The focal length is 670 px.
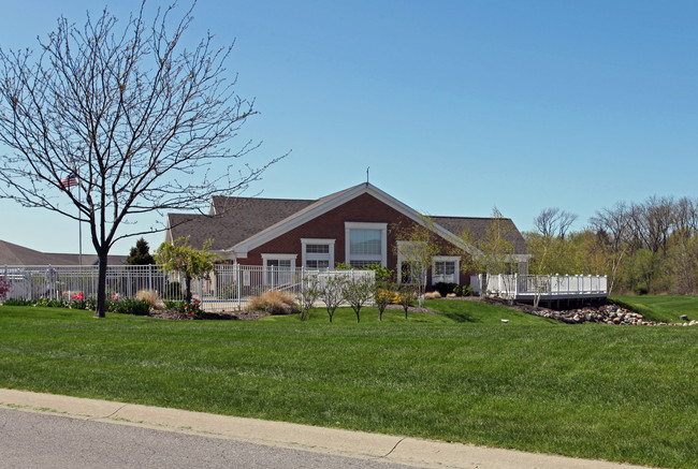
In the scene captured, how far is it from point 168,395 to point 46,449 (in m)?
2.38

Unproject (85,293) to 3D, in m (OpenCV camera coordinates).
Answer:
(-10.80, 2.42, 27.62)

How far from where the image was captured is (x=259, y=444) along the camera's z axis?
279 inches

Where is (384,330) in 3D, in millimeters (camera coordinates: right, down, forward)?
(797, 2118, 14938)

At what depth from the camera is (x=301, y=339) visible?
13.0 m

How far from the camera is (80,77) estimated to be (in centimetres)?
2009

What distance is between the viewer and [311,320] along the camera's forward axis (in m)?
24.7

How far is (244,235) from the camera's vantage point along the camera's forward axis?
39.9 metres

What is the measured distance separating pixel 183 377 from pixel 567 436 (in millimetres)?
5702

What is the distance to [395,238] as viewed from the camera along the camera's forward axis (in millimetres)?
40750

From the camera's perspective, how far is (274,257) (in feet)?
124

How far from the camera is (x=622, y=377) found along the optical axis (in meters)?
9.14

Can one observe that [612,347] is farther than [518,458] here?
Yes

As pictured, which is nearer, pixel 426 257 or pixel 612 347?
pixel 612 347

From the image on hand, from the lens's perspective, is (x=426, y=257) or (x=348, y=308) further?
(x=426, y=257)

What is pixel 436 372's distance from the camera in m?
10.0

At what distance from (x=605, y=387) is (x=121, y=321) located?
14447 millimetres

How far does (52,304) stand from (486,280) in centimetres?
2284

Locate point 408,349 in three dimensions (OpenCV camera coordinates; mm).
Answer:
(1009, 1944, 11406)

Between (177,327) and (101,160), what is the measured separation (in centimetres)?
714

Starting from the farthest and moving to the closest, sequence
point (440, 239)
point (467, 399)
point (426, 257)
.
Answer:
point (440, 239)
point (426, 257)
point (467, 399)

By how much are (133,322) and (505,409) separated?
13.4 meters

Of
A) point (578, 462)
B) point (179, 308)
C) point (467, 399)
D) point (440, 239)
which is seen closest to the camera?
point (578, 462)
